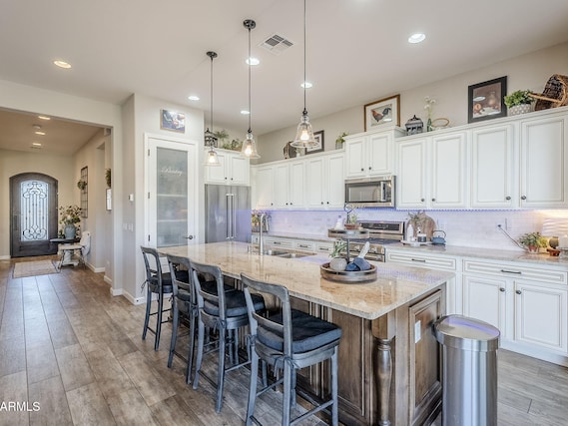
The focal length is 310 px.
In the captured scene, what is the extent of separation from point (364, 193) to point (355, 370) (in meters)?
2.95

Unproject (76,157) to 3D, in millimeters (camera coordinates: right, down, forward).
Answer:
(-6118, -1651, 9076)

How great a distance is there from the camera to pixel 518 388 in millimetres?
2370

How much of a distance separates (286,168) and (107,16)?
11.9 ft

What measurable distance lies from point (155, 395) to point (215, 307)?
2.68ft

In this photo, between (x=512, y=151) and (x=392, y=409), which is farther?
(x=512, y=151)

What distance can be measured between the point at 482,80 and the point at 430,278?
2916 millimetres

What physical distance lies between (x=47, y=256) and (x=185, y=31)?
29.7 ft

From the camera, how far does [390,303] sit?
1549 millimetres

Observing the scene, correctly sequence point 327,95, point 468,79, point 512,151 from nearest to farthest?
point 512,151
point 468,79
point 327,95

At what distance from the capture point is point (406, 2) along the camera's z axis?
2476mm

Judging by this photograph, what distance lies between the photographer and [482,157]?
132 inches

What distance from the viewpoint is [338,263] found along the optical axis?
205 cm

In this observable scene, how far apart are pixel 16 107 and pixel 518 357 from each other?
6.49 metres

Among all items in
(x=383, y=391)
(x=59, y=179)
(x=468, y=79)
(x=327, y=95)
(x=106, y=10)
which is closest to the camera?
(x=383, y=391)

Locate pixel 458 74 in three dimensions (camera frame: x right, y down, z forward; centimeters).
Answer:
(219, -174, 379)

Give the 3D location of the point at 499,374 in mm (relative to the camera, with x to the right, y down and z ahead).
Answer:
(1836, 1375, 2571)

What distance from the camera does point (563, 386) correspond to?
2.38 m

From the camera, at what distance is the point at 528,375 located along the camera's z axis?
2545 mm

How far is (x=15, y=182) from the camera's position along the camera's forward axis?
8704mm

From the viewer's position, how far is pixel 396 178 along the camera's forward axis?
164 inches

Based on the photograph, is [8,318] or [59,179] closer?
[8,318]
